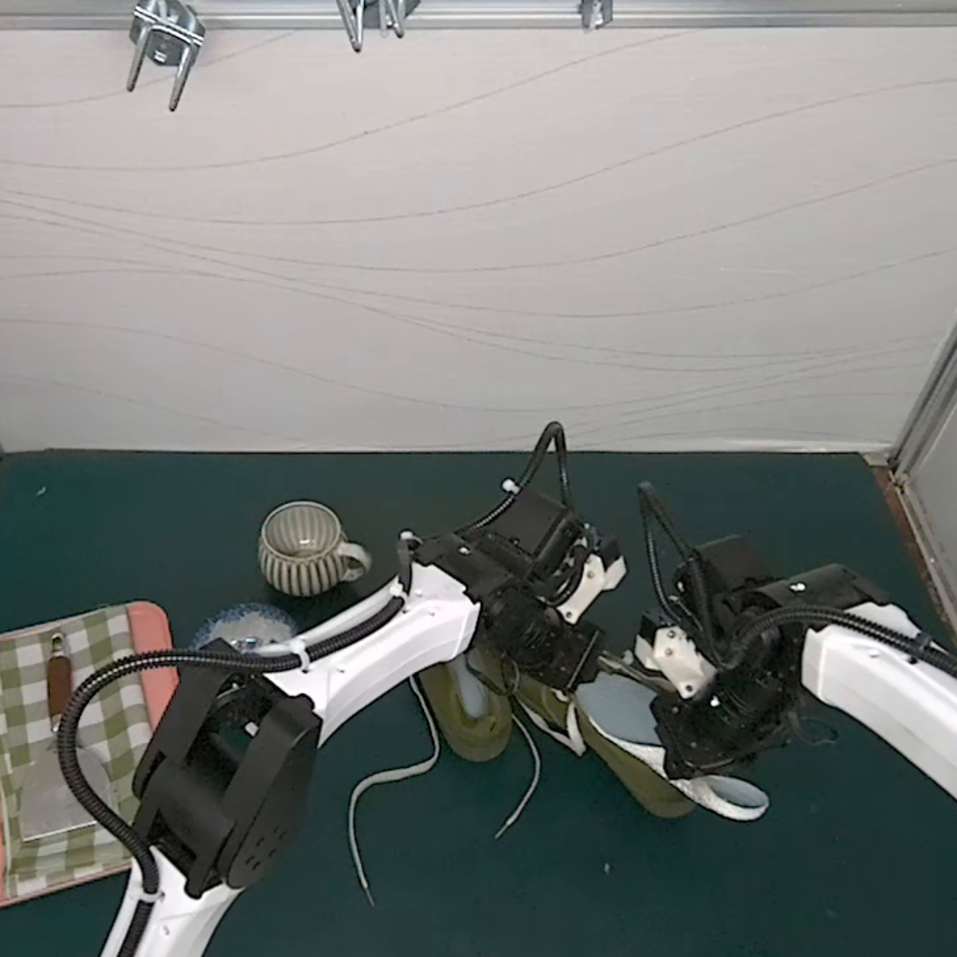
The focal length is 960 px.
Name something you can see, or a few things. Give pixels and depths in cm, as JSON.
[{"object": "blue floral ceramic bowl", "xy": [239, 624], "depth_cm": 103.1}, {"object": "pink plastic tray", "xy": [148, 628], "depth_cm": 106.3}, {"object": "wooden handled utensil", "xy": [59, 679], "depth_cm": 100.7}, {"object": "striped ceramic mug", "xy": [303, 546], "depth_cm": 114.2}]
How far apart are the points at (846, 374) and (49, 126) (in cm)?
93.7
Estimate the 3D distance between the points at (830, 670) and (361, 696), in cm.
29.5
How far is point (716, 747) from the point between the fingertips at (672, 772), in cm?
10.5
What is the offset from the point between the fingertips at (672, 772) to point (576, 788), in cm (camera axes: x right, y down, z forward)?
-7.3, 3.3, 7.5
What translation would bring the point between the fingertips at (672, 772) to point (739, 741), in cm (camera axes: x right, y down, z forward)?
2.3, -5.0, -11.1
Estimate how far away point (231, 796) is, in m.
0.557
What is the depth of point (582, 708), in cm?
90.9
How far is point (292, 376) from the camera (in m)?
1.167
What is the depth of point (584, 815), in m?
0.930
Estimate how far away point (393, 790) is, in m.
0.947
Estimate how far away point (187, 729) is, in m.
0.577
